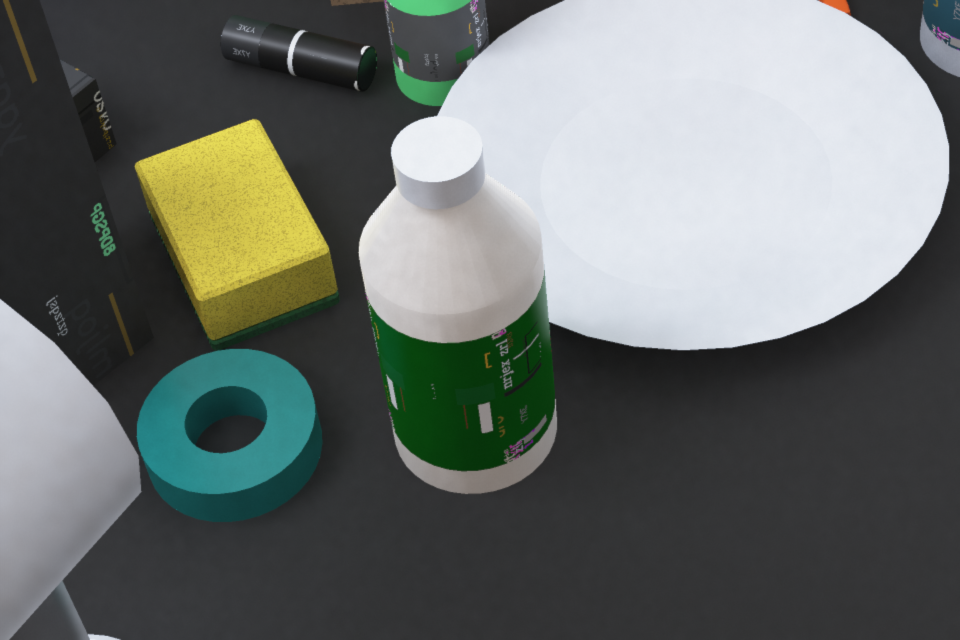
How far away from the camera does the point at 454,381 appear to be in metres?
0.669

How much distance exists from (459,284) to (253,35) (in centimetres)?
27.7

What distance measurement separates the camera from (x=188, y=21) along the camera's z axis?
0.908 meters

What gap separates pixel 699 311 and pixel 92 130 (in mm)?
283

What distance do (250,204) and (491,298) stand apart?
0.175m

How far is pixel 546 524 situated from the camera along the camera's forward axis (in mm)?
711

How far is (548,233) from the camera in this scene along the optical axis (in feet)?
2.614

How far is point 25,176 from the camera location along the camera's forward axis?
26.82 inches

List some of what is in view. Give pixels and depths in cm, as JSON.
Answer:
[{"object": "battery", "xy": [299, 53], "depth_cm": 86.1}, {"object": "bottle", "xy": [459, 314], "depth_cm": 64.1}]

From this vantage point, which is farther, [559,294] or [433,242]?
[559,294]

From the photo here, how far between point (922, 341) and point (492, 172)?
0.193 metres

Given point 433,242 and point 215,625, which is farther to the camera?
point 215,625

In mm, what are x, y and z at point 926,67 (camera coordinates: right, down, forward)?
(199, -112, 849)

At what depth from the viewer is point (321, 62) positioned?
2.814 ft

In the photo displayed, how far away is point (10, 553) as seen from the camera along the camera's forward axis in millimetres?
474

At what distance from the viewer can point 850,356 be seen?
2.460 ft

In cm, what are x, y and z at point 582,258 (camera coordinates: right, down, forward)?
(4.2, -2.5, 78.8)
